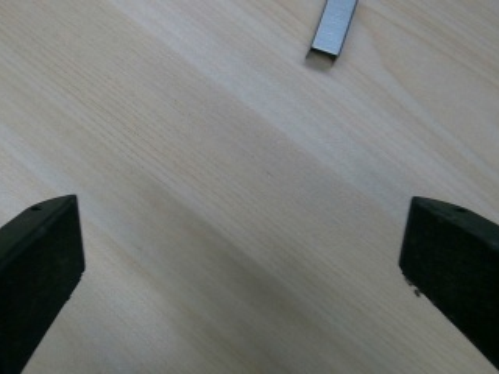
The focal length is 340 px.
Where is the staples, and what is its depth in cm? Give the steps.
Location: (334, 24)
Edge pixels: (319, 21), (347, 31)
Size in the image = sqrt((347 - 319)^2 + (31 - 21)^2) = 30 px
Real size ≈ 1.3 cm
Depth = focal length * real size / size in the image = 340 * 1.3 / 30 = 14.7 cm
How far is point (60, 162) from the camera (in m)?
0.15
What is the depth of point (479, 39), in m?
0.15
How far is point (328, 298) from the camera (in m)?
0.14
